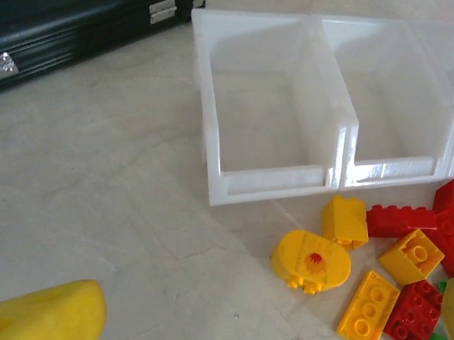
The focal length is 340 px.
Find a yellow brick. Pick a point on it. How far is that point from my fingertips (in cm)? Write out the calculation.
Where the fingertips would meet: at (273, 297), depth: about 9.3 cm
Yellow brick: at (364, 321), depth: about 28.0 cm
Forward = object depth - fingertip depth = 28.0 - 9.3 = 18.7 cm
Right of the fingertips: about 7.8 cm
Down from the fingertips: about 9.1 cm
Straight-line distance = sqrt(forward^2 + right^2 + down^2) = sqrt(18.7^2 + 7.8^2 + 9.1^2) = 22.2 cm
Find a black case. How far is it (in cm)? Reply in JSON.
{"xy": [65, 12], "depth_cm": 30.1}
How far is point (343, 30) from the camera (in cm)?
36.8
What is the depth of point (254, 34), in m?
0.35
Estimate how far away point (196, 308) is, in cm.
27.0
